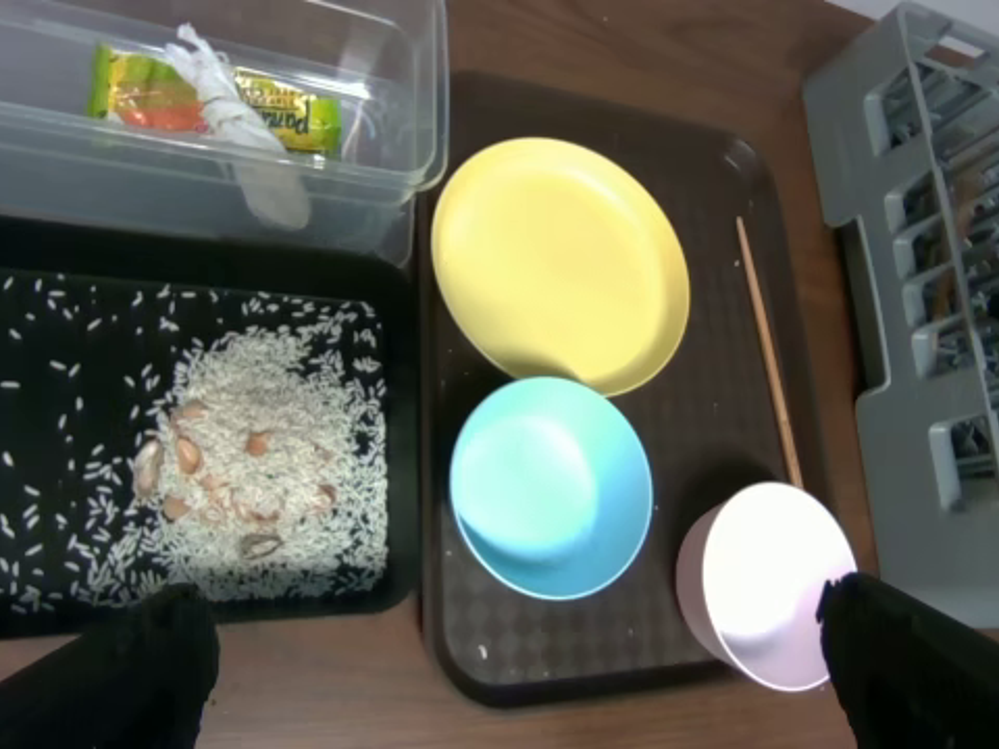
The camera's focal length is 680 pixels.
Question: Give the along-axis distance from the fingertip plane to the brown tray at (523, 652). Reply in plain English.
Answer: I'd say 200mm.

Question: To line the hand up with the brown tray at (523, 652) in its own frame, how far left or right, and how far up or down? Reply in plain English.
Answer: Go 6mm right and 233mm down.

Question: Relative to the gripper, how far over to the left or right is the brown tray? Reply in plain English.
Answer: It's 6mm right.

